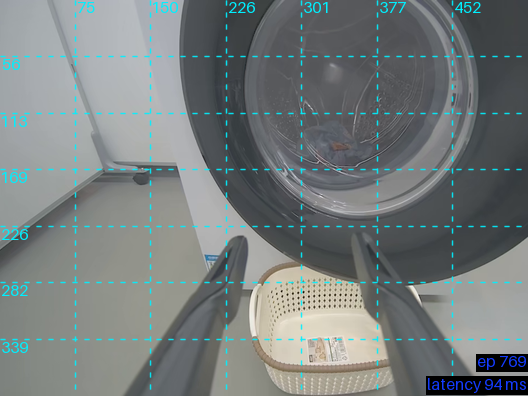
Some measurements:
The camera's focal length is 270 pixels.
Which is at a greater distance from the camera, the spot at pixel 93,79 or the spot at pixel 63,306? the spot at pixel 93,79
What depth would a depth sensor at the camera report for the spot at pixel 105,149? approx. 115.5cm
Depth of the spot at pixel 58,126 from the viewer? approx. 96.8cm
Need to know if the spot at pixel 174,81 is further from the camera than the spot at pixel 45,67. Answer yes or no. no
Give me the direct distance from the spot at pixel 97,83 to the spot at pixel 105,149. approx. 25.5cm
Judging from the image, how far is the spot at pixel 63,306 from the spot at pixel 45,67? approx. 76.0cm
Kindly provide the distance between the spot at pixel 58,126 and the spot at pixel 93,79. approx. 20.4cm
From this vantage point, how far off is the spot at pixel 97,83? approx. 102.1cm
